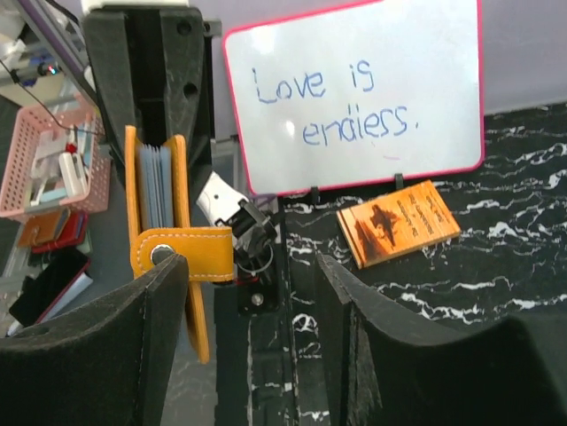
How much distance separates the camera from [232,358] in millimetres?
597

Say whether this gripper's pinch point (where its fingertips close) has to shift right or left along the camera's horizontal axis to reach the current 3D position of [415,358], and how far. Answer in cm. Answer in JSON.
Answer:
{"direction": "right", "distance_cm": 3.0}

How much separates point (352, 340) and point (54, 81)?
1.295 meters

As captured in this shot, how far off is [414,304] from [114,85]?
53.3 centimetres

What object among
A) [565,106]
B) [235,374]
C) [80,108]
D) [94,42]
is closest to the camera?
[94,42]

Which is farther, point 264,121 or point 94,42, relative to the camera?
point 264,121

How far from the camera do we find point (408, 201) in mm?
672

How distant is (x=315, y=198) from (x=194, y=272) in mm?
574

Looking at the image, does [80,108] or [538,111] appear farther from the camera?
[80,108]

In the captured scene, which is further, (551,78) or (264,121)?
(551,78)

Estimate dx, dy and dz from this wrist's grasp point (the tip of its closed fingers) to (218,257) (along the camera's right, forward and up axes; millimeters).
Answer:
(-12, 4, 1)

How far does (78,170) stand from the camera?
0.817 m

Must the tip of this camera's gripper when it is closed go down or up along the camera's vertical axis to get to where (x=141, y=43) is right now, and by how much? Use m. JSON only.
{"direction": "up", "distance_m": 0.115}

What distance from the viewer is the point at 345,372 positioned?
8.6 cm

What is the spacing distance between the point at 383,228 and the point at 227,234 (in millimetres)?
536

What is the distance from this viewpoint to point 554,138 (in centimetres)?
71.9

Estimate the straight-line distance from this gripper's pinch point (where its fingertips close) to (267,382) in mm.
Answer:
483

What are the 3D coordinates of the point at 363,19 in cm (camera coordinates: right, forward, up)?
(13.0, 62.9, 31.3)

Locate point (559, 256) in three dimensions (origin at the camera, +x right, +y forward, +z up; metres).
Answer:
(0.423, 0.600, -0.068)

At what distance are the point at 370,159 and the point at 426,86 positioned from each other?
14.8 centimetres

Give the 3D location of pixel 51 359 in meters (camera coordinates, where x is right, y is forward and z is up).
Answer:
(-0.032, 0.051, -0.020)

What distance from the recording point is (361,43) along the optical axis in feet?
2.097

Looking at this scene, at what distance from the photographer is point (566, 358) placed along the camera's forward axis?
0.033 m

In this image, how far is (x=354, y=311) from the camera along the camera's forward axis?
87 mm

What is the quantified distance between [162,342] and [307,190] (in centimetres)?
62.7

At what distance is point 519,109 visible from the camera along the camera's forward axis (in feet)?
2.524

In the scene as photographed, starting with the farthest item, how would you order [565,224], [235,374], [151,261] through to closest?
[565,224] → [235,374] → [151,261]
